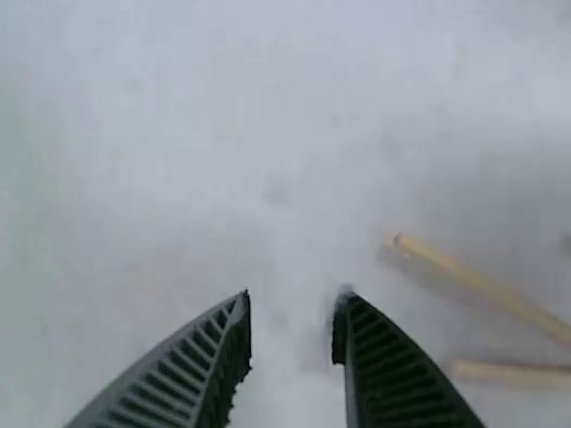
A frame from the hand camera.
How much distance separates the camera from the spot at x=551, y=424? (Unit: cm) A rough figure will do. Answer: 15
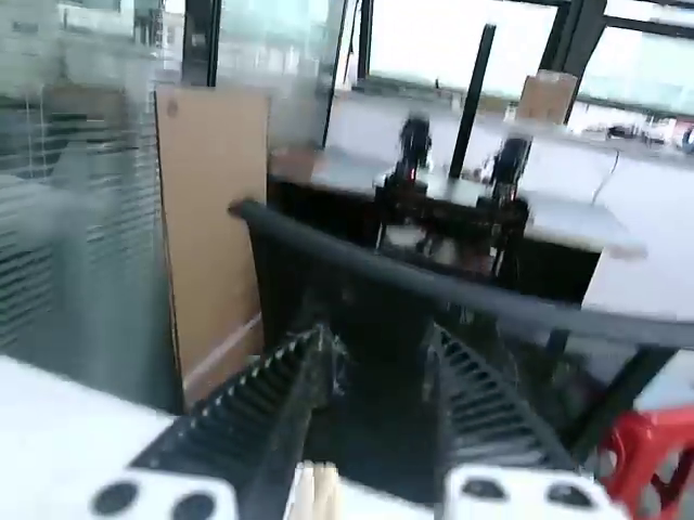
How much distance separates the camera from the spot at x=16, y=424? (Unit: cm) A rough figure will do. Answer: 43
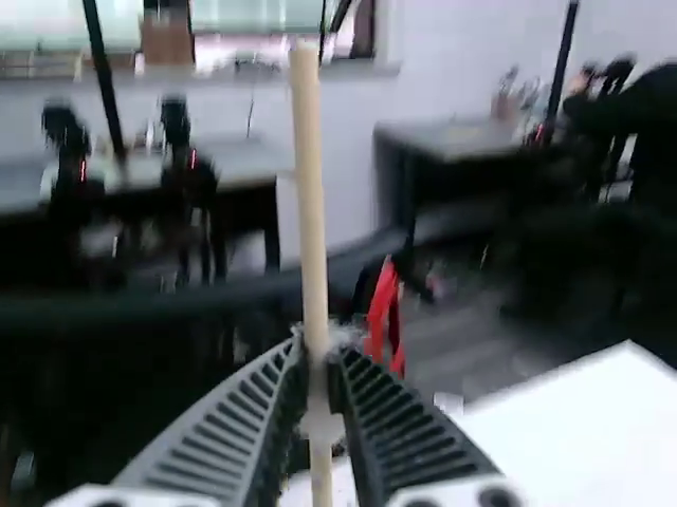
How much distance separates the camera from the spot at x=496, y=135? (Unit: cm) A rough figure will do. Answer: 219
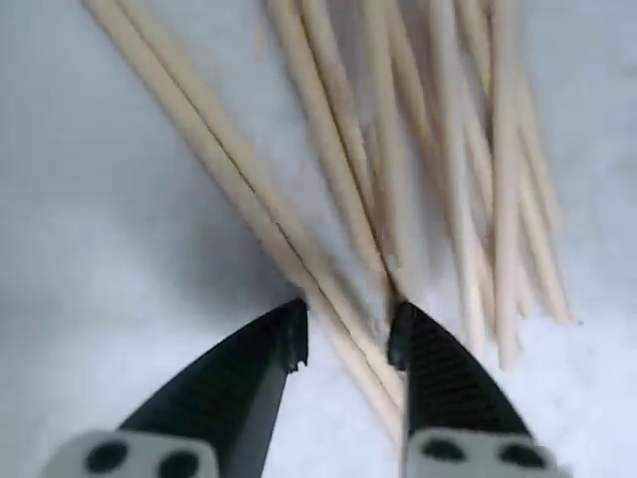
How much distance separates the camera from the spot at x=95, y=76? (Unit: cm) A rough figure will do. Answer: 11
